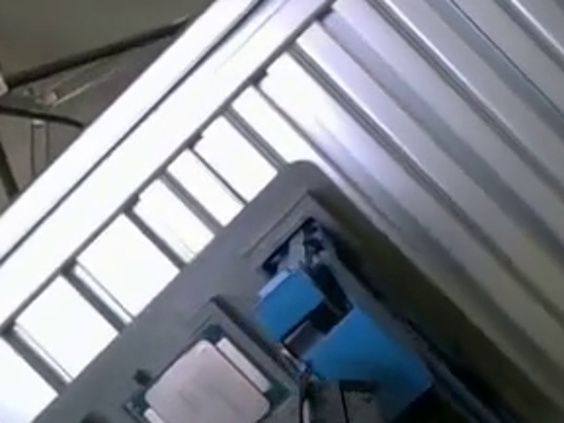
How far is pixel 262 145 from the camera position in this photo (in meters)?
0.337

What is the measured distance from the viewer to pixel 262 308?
0.180 metres

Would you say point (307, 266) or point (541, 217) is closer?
point (307, 266)

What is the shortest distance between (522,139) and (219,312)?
0.152 metres

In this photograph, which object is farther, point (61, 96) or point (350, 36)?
point (61, 96)

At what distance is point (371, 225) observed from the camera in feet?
1.101

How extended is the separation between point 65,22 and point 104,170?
0.849 meters

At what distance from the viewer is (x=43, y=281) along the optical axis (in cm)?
34.3

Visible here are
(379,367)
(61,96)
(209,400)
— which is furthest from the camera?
(61,96)

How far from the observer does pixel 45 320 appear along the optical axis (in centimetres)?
34.4

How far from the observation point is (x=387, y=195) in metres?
0.338

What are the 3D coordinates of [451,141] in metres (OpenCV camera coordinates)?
(0.075, -0.031, 0.336)

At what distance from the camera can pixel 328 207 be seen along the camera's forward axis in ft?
1.099

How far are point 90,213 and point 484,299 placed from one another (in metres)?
0.179

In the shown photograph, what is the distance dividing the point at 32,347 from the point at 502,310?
21.1 cm

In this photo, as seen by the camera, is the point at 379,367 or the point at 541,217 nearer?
the point at 379,367

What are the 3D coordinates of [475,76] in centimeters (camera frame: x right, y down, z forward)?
(8.5, -5.9, 33.3)

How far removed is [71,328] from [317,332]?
19.2cm

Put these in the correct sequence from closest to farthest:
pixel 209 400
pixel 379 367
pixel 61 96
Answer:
1. pixel 379 367
2. pixel 209 400
3. pixel 61 96

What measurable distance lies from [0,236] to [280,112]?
13.6cm

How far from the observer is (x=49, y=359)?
34.8 centimetres

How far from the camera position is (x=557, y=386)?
1.125 ft

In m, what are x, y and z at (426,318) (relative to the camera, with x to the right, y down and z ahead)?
(0.064, 0.047, 0.339)
